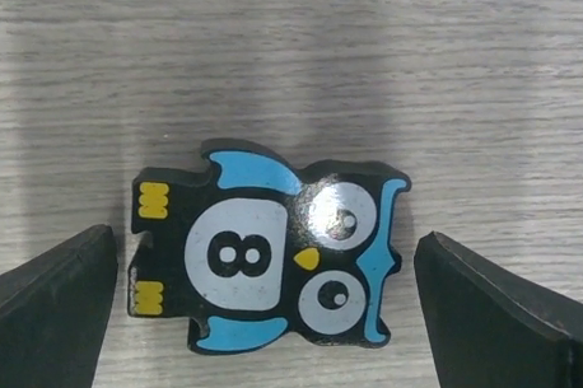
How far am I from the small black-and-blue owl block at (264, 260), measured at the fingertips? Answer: approximately 1.4 centimetres
